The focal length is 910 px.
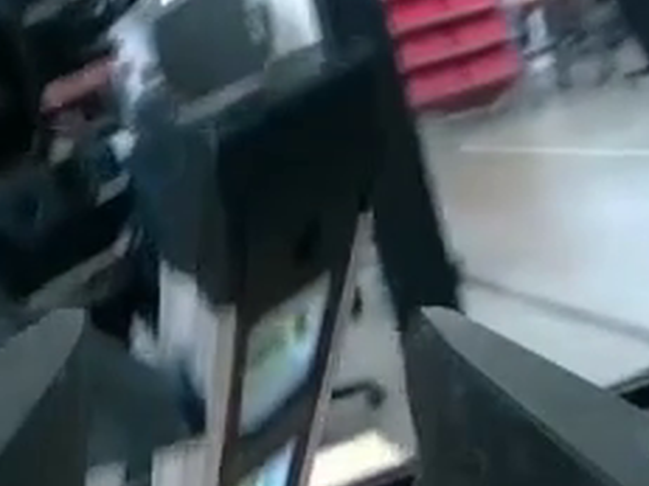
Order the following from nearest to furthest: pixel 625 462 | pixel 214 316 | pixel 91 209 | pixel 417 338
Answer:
pixel 625 462
pixel 417 338
pixel 214 316
pixel 91 209

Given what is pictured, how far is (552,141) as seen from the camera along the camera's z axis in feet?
15.89

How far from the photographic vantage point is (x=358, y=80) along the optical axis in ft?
0.48

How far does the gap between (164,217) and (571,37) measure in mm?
5093

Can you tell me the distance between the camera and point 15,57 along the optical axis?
0.761 feet

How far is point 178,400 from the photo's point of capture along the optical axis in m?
0.16

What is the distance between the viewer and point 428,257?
22.20 inches

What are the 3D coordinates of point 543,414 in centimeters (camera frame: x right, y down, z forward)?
(1.8, 1.4, 8.2)

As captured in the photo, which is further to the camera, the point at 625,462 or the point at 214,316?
the point at 214,316

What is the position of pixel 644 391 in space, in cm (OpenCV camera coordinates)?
(21.7, 10.2, 67.6)

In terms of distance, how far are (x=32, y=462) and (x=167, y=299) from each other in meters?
0.08

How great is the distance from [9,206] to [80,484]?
0.486 ft

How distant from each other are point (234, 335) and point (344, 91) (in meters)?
0.04

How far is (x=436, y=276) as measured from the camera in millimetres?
567

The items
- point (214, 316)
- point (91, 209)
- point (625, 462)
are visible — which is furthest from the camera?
point (91, 209)

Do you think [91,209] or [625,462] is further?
[91,209]

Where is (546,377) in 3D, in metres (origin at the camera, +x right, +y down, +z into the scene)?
(0.020, 0.012, 0.090)

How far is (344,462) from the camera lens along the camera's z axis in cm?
71.0

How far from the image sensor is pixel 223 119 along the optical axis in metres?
0.13

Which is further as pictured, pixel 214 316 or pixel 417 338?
pixel 214 316

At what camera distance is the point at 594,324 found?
3055mm
